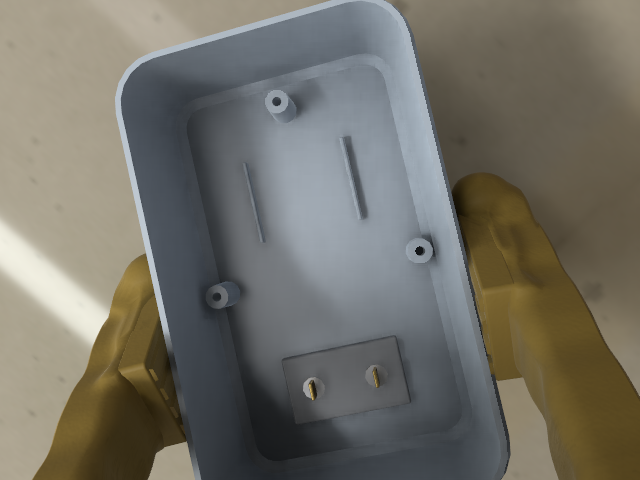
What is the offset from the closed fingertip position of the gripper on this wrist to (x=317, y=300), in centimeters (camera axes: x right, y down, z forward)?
(-0.1, 0.7, -0.2)

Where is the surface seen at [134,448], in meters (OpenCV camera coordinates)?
(-0.033, 0.037, 0.100)

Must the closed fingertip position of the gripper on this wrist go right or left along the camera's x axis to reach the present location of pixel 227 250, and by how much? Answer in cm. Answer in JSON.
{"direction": "left", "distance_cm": 2.3}

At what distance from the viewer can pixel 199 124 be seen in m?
0.138

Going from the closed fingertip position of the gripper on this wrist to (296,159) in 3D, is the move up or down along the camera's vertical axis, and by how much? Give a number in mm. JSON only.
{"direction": "up", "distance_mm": 26}

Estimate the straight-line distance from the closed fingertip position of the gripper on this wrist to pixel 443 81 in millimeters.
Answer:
78

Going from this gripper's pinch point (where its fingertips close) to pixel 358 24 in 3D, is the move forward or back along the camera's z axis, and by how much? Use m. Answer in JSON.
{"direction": "back", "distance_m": 0.019}

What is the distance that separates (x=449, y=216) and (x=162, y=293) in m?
0.058

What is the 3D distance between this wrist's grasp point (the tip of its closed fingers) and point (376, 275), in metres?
0.014

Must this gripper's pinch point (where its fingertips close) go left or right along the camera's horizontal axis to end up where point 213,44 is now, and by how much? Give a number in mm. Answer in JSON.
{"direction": "left", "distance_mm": 22}

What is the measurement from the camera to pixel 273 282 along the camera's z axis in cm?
13.5

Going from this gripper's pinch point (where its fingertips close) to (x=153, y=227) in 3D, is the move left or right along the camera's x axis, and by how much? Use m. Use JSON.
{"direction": "left", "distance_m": 0.035}

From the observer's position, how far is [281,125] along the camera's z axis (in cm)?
13.5

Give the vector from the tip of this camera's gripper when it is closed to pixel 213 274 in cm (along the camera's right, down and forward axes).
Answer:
(-2.6, 0.1, 0.0)

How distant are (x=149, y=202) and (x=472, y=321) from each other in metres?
0.069

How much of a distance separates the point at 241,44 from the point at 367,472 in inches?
3.74

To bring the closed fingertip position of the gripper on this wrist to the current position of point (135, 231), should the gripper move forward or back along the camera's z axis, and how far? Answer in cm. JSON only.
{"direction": "forward", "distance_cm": 5.7}

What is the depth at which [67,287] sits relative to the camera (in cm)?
19.9

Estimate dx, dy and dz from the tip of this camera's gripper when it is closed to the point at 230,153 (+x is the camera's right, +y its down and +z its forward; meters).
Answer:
(-0.022, -0.028, 0.001)

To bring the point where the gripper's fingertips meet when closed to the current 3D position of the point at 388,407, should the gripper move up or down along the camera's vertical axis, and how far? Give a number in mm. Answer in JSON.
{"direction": "down", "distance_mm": 32}
